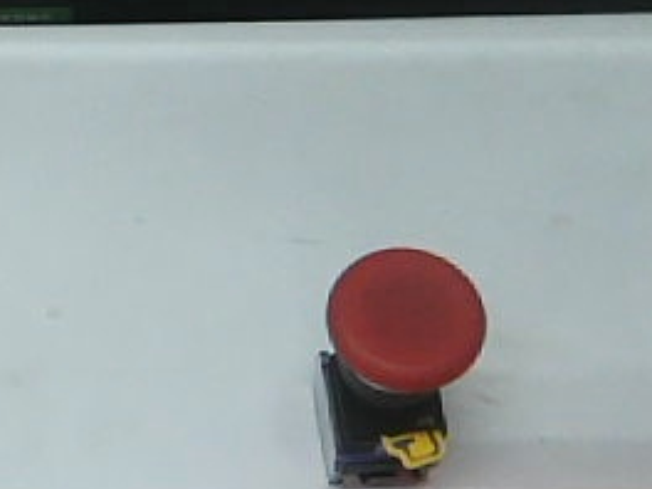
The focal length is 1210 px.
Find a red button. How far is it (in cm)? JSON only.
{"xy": [408, 324], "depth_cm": 28.3}
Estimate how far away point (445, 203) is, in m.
0.383
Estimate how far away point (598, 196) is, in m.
0.383
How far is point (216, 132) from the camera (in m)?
0.398
